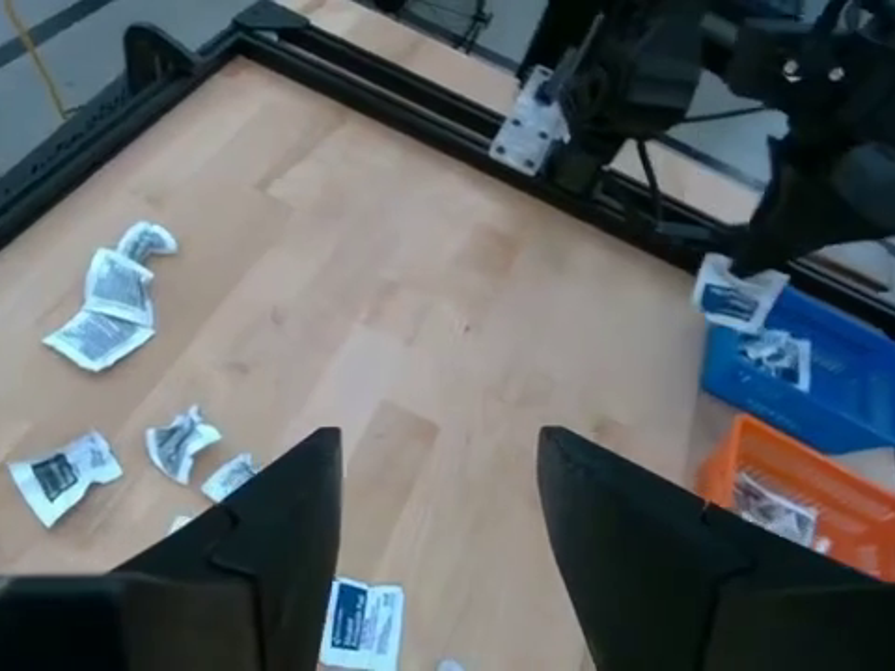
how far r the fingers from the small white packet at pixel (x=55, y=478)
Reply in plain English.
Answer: The gap from the gripper tips to the small white packet at pixel (x=55, y=478) is around 13.0 inches.
